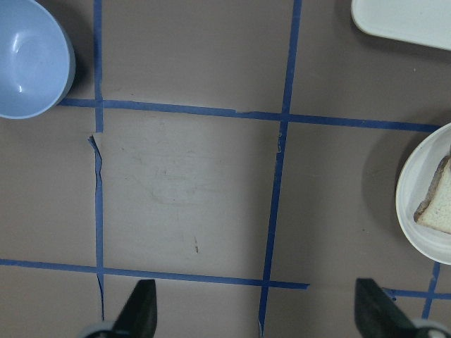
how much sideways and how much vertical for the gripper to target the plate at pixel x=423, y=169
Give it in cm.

right 24 cm; up 3 cm

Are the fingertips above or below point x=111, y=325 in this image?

above

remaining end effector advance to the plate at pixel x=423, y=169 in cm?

28 cm

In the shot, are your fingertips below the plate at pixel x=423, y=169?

yes

